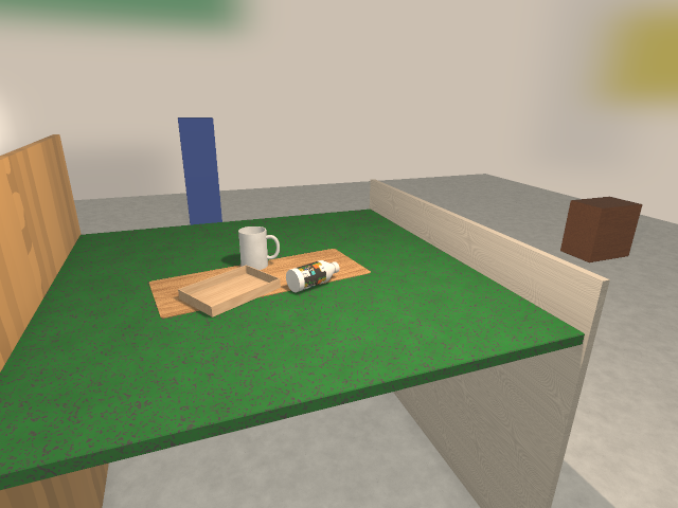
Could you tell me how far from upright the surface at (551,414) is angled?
0°
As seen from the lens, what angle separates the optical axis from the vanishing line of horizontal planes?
21°
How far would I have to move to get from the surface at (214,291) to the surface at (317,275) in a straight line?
0.259 m
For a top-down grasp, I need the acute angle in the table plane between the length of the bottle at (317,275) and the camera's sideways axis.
41°
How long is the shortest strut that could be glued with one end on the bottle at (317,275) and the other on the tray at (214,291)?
0.015 m
